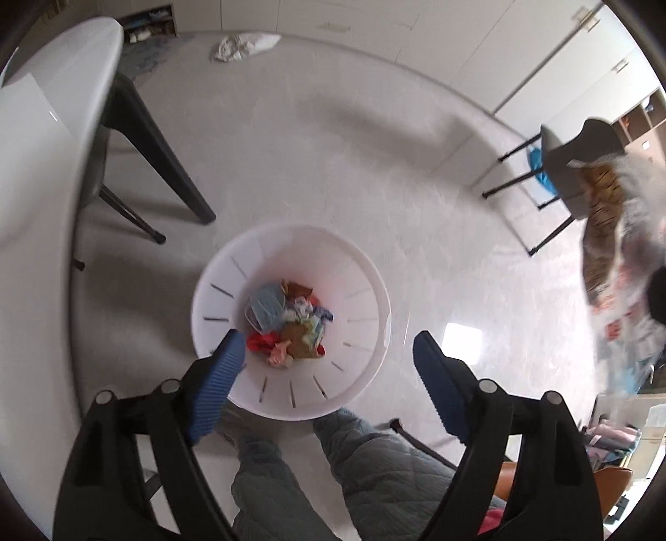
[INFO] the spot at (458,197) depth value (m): 1.04
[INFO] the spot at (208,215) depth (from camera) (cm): 76
